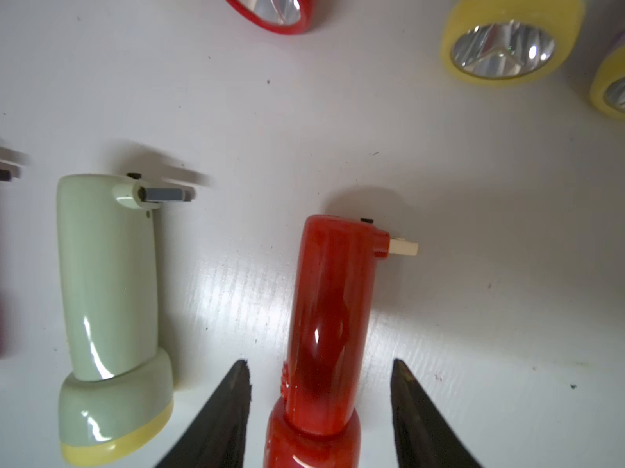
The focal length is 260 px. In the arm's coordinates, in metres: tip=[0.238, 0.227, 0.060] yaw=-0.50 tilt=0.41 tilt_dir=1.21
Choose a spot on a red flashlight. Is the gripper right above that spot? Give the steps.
Red flashlight: pixel (315, 424)
Spot straight below the gripper: (323, 357)
Gap right in the picture ≈ -0.004 m
Gap up in the picture ≈ -0.028 m
Picture right, in the arm's axes = (cos(yaw), sin(yaw)) = (cos(-0.50), sin(-0.50)) = (0.878, -0.479)
Picture up, in the arm's axes = (-sin(yaw), cos(yaw)) = (0.479, 0.878)
Move = gap right × picture right + gap up × picture up = -0.004 × (0.878, -0.479) + (-0.028) × (0.479, 0.878) = (-0.017, -0.023) m
New position = tip + move = (0.238, 0.227) + (-0.017, -0.023) = (0.221, 0.204) m
Distance to move = √((-0.017)² + (-0.023)²) = 0.029 m
Lined up (within 0.02 m)? 0.029 ≥ 0.02, so no
